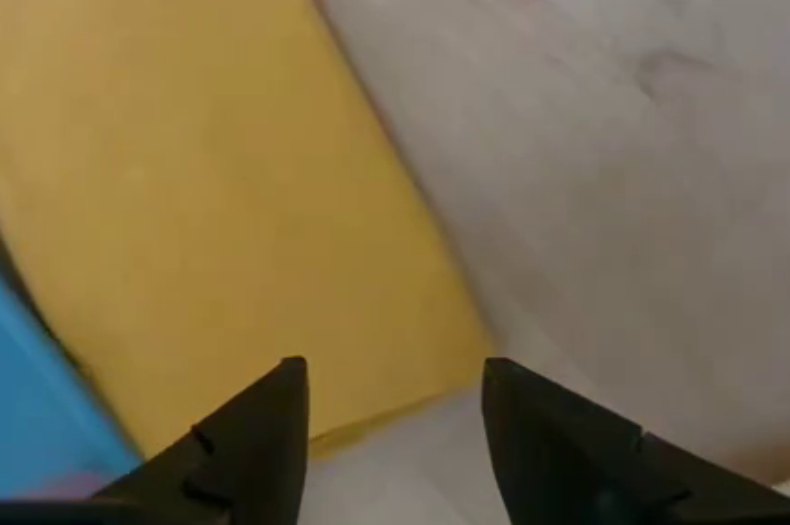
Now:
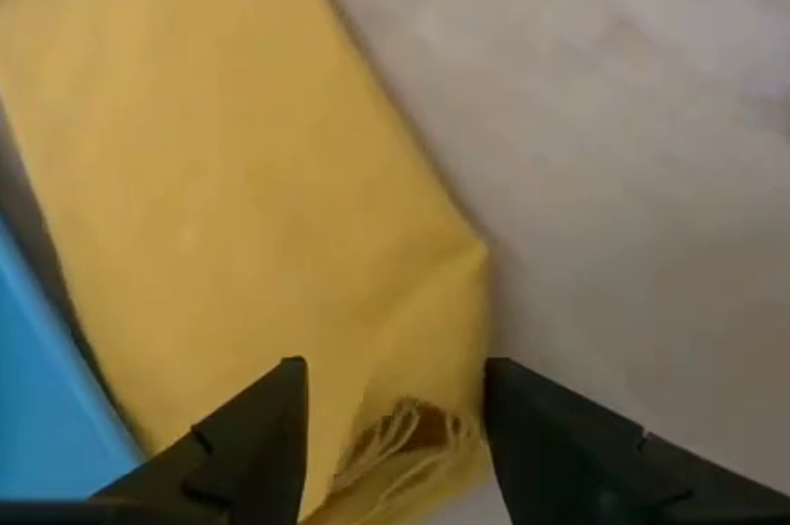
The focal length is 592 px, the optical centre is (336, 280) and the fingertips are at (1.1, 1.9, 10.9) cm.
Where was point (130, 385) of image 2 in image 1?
[73, 324]
